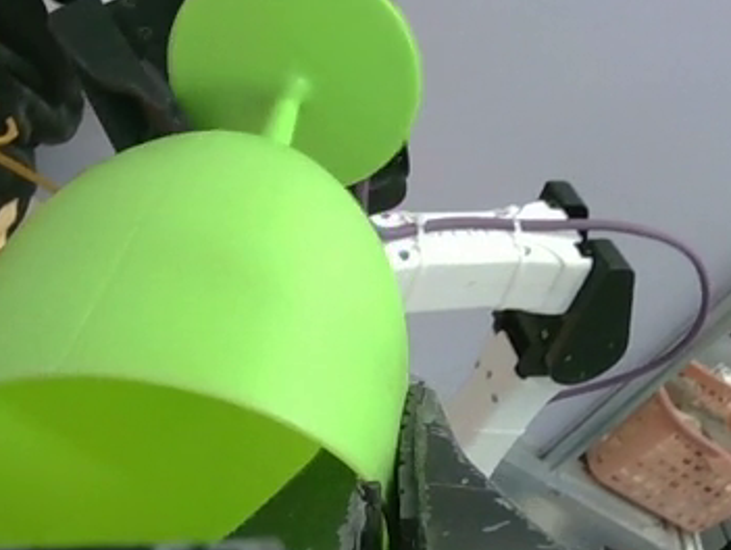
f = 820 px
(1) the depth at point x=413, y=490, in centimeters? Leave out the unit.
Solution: 9.4
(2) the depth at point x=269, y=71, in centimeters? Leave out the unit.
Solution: 22.4
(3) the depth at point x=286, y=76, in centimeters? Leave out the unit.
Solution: 22.3
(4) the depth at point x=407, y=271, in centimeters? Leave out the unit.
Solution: 47.6
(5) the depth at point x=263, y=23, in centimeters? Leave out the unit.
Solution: 21.6
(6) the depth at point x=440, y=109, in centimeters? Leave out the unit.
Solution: 89.0
